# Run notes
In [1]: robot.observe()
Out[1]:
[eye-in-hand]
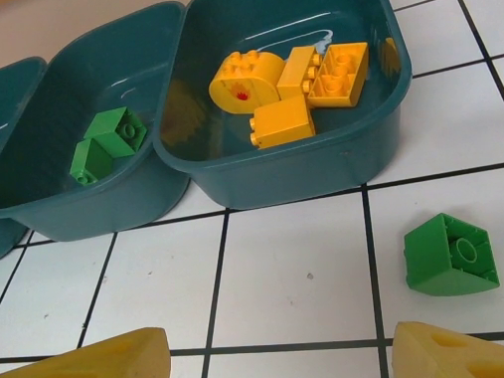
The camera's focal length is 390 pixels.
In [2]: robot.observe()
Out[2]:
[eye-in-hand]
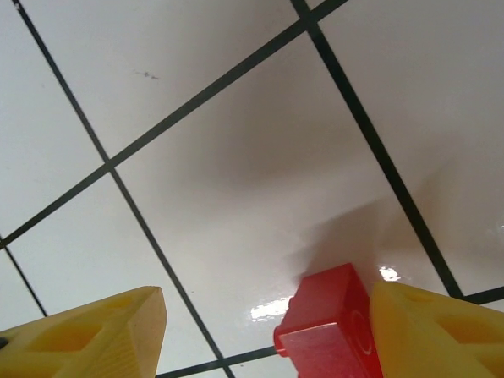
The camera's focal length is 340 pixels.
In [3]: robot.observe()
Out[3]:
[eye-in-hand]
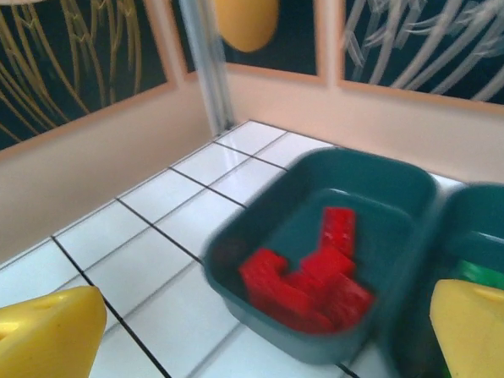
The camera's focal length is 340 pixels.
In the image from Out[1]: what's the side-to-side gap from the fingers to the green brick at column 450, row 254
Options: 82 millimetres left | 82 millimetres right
82 millimetres right
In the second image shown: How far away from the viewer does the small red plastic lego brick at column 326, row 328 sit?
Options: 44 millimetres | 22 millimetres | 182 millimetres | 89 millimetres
89 millimetres
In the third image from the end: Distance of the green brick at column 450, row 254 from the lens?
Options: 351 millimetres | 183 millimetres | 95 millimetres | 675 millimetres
183 millimetres
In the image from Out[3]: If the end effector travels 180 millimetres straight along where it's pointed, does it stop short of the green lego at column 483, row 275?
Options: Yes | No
No
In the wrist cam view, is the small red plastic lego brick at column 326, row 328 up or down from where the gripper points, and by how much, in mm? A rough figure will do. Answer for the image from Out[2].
4 millimetres down
